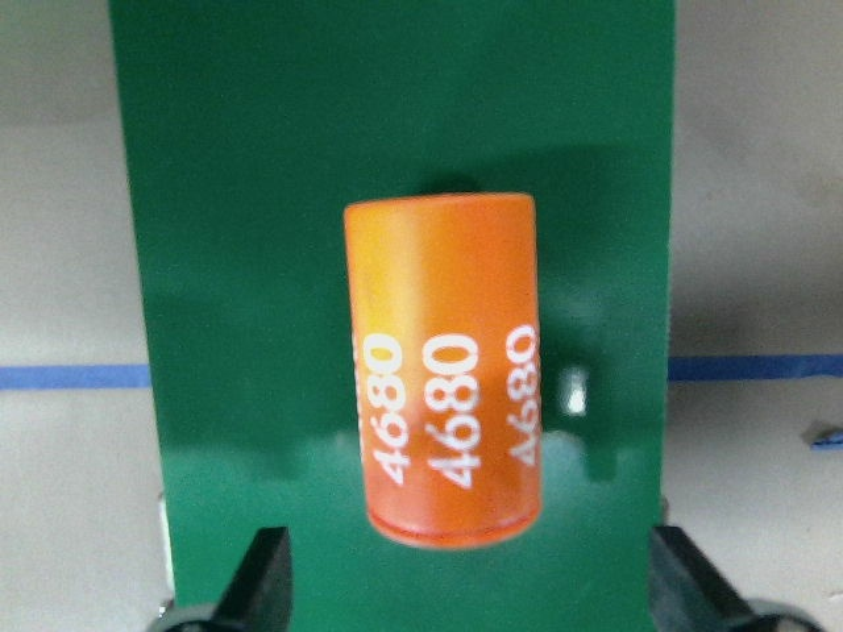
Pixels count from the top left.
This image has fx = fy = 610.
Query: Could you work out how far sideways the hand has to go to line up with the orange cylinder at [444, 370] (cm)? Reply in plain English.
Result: Probably 0.8 centimetres to the left.
